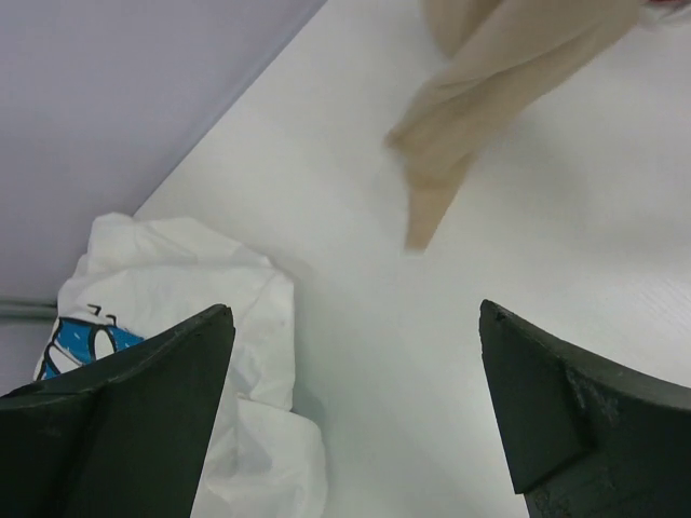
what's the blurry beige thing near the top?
a piece of cloth
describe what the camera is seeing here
A gripper's two dark jaws are over a pale surface, with crumpled white printed fabric at the left and a blurry beige cloth at the top.
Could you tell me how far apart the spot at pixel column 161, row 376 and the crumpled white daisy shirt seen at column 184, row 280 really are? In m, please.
~0.440 m
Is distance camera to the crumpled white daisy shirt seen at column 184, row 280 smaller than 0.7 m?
yes
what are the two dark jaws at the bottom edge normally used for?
They are used to grip and hold objects.
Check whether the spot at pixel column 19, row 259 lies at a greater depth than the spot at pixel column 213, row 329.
yes
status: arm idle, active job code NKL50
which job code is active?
The active job code is NKL50.
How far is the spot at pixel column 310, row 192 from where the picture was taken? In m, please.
Estimated at 0.572 m.
